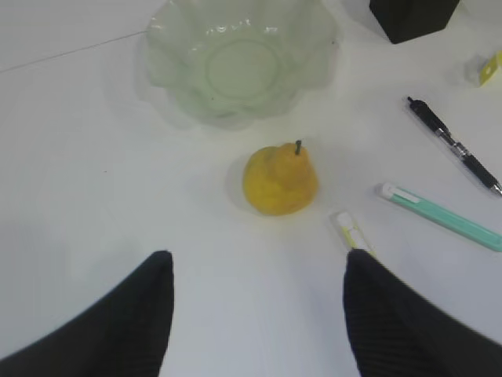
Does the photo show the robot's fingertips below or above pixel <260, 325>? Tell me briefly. The robot's fingertips appear above pixel <260, 325> in the photo.
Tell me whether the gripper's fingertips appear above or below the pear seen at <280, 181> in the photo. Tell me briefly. In the photo, the gripper's fingertips are below the pear seen at <280, 181>.
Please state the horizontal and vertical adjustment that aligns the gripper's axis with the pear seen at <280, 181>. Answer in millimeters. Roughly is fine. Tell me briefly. It's 23 mm to the right and 59 mm down.
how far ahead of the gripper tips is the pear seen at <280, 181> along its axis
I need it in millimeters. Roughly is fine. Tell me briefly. About 228 mm along the axis.
